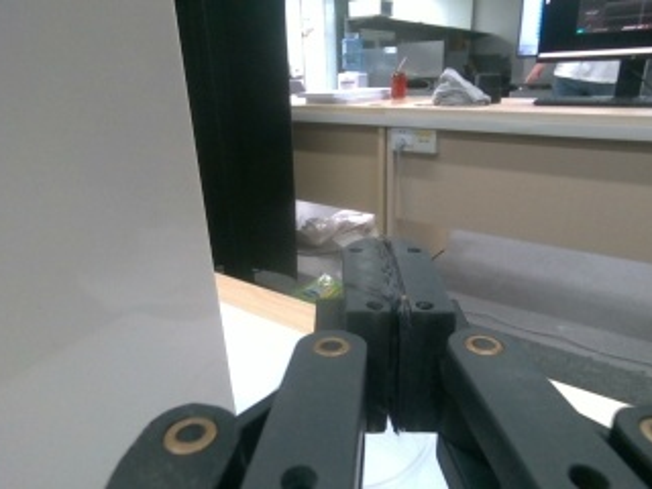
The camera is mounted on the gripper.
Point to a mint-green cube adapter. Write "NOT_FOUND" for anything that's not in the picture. NOT_FOUND
